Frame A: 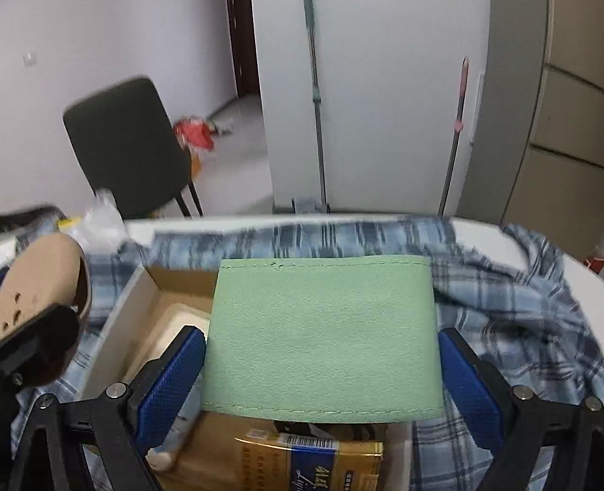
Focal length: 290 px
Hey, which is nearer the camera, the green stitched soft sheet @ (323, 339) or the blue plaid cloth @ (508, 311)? The green stitched soft sheet
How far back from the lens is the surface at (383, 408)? 9.1 centimeters
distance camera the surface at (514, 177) 73.4 centimeters
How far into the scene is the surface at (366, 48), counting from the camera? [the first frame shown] 93.7 centimeters
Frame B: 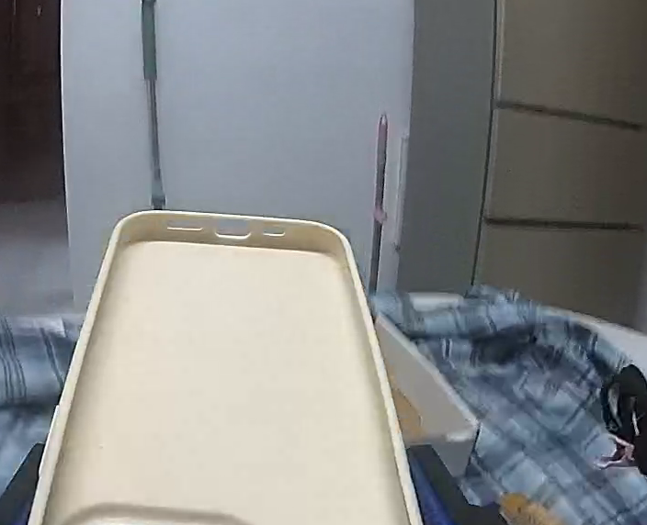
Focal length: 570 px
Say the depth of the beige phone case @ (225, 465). 10.6 centimeters
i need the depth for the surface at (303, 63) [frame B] 146.0 centimeters
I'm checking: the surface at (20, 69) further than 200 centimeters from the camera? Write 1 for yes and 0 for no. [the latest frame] 1
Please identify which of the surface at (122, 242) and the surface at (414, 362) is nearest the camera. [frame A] The surface at (414, 362)
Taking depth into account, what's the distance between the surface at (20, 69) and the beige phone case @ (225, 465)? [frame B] 421.9 centimeters
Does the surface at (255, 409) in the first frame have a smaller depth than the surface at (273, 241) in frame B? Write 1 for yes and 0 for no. 1
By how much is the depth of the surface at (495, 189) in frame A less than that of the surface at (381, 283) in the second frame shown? 84.8 centimeters
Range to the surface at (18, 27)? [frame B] 335.8 centimeters
